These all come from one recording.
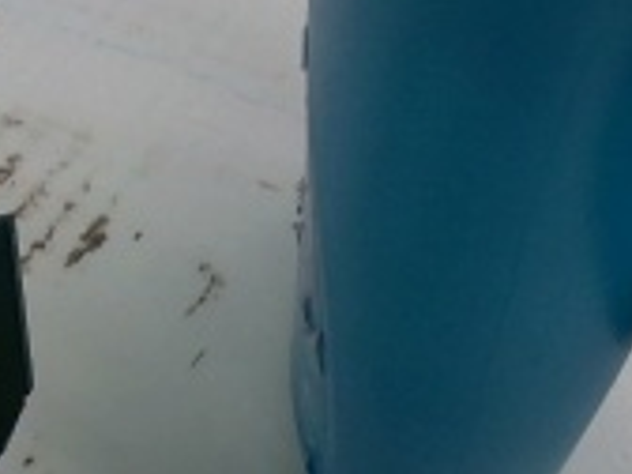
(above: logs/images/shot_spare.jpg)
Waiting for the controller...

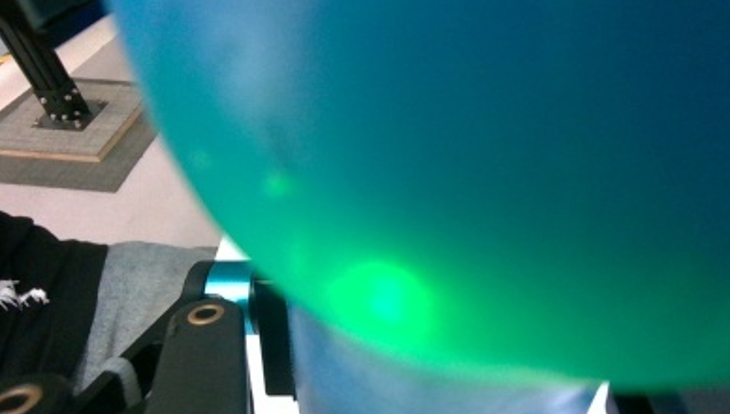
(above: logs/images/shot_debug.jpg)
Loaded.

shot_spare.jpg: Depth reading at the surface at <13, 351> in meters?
0.100
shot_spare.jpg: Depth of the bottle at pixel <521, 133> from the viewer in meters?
0.079
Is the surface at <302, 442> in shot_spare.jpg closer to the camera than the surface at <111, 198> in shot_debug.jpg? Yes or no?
yes
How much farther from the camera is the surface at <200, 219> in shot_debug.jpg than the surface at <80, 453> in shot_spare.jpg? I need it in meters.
1.020
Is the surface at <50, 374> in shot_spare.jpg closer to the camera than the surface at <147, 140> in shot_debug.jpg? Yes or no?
yes
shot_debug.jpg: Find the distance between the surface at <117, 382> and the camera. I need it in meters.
0.072
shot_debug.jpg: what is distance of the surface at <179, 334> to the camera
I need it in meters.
0.070
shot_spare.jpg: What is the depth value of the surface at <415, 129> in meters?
0.083
